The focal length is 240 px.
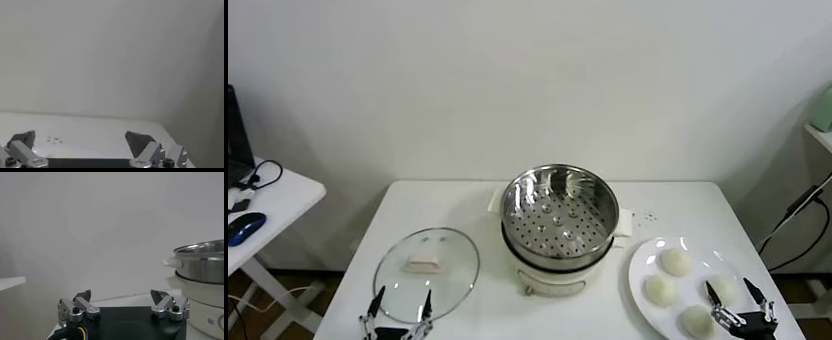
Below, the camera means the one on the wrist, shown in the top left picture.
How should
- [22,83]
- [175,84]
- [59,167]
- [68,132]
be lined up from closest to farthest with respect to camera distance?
[59,167], [68,132], [22,83], [175,84]

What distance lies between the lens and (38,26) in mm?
615

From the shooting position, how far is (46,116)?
669 millimetres

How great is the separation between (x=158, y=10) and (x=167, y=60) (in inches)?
5.36

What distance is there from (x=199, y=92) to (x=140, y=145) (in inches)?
22.05

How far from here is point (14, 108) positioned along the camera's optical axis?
0.655 metres

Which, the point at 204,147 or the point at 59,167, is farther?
the point at 204,147

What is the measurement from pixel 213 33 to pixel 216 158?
369 millimetres

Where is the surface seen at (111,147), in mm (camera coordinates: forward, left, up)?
(539, 5, -140)

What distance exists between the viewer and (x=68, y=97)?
26.06 inches

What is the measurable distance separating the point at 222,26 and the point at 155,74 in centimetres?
20.8

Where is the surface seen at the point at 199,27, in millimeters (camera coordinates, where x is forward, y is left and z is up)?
(667, -224, 147)

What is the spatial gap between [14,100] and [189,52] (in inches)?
19.70

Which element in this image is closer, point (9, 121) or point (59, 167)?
point (59, 167)

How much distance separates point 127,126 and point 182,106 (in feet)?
0.568

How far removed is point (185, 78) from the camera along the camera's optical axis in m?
0.700

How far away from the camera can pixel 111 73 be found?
66.7cm

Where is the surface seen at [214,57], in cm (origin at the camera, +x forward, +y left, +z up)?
(69.4, -26.9, 7.1)

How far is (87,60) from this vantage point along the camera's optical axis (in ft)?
2.124

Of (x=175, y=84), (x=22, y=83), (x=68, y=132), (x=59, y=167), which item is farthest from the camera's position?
(x=175, y=84)

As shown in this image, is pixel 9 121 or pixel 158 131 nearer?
pixel 9 121

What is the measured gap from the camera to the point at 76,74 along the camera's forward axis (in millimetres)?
651

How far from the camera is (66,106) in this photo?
0.668 m
